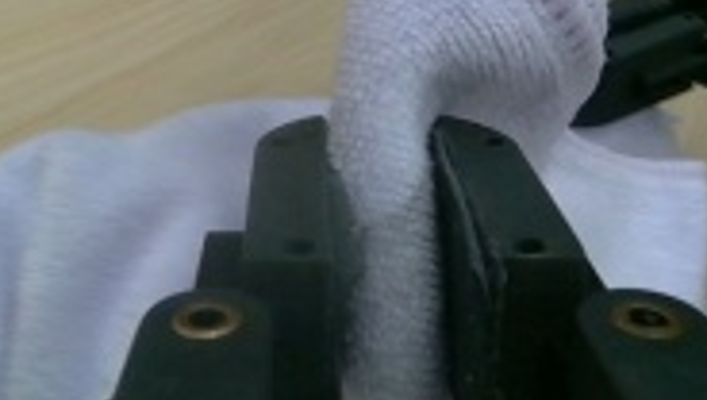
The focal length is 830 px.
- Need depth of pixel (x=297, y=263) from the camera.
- I'd estimate 7.7 cm.
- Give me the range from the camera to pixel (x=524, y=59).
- That's 12.4 cm.
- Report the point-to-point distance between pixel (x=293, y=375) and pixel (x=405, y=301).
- Best guess: 2.1 cm.
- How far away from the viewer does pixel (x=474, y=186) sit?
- 9.1 cm from the camera.
